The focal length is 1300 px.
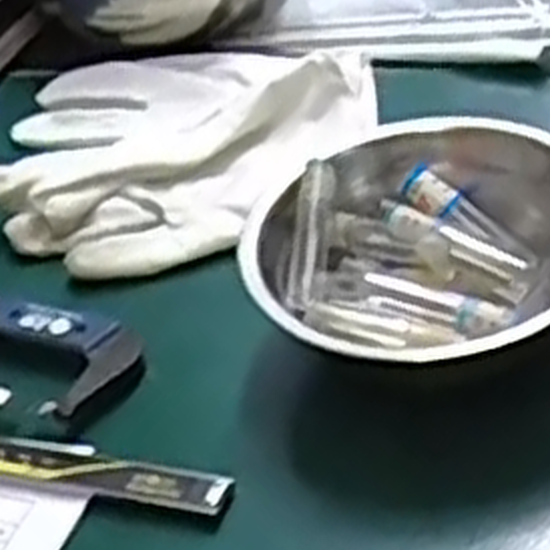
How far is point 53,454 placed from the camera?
45.2 cm

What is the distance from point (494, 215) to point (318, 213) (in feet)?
0.259

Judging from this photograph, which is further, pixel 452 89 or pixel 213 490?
pixel 452 89

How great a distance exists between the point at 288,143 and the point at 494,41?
4.74 inches

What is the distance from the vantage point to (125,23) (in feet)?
2.122

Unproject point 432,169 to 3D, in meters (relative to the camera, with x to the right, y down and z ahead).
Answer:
(0.060, -0.040, 0.492)

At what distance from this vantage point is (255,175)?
0.556 m

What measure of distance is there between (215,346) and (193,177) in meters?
0.107

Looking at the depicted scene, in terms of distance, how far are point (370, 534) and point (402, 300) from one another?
8.6cm

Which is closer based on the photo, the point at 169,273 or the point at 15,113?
the point at 169,273

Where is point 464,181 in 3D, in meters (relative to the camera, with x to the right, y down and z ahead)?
(0.074, -0.036, 0.506)

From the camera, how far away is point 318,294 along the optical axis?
0.462 m

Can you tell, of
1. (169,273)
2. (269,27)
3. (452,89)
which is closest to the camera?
(169,273)

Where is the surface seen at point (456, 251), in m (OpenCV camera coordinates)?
(0.065, -0.008, 0.464)

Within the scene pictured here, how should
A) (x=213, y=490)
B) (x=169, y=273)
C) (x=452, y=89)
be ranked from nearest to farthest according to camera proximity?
(x=213, y=490) → (x=169, y=273) → (x=452, y=89)

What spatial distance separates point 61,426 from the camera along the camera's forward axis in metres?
0.467

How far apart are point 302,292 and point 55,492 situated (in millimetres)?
109

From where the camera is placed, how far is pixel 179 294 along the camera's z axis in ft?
1.738

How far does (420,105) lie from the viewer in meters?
0.612

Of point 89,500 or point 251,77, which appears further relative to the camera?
point 251,77

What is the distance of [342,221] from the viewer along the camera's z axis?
1.557 feet

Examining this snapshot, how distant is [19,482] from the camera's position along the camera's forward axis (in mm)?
446

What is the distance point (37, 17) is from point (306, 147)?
0.645 ft
